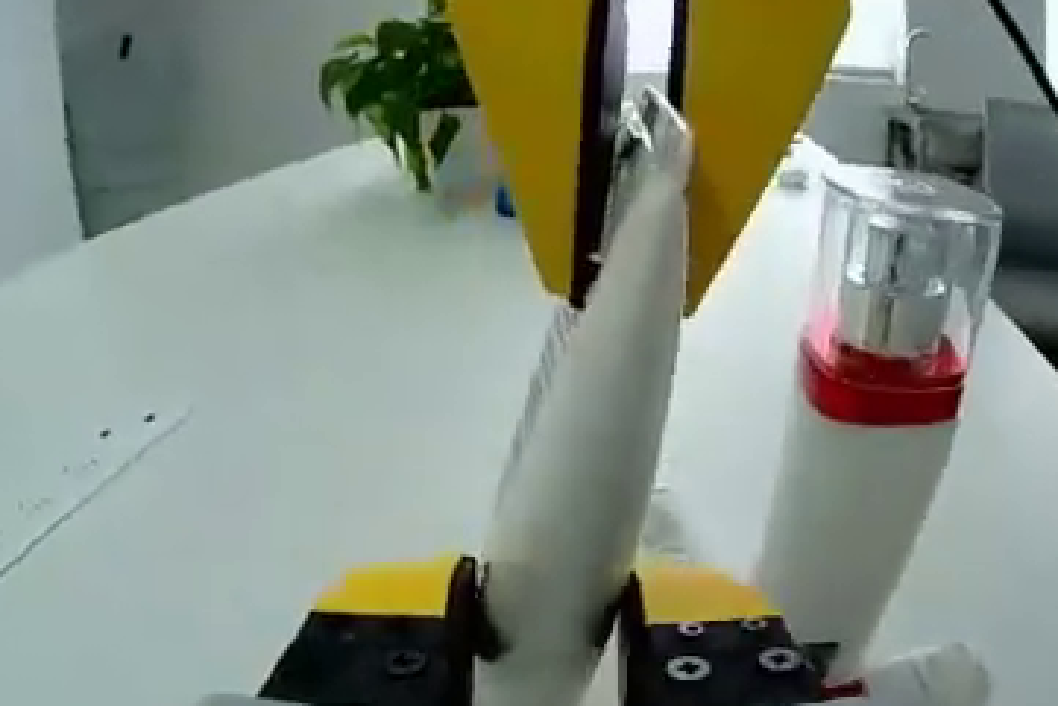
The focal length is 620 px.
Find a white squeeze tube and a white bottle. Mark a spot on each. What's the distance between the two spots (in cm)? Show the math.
White squeeze tube: at (575, 487), depth: about 8.0 cm
White bottle: at (907, 238), depth: about 10.6 cm
Offset across the image: about 7.5 cm
Depth offset = 10.6 - 8.0 = 2.6 cm
Straight-line distance = sqrt(offset across the image^2 + depth offset^2) = sqrt(7.5^2 + 2.6^2) = 7.9 cm
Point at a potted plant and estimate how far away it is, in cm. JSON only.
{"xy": [394, 77], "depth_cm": 79.9}
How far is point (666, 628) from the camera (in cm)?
7.9
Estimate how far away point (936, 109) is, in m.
1.952
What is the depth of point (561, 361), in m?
0.080
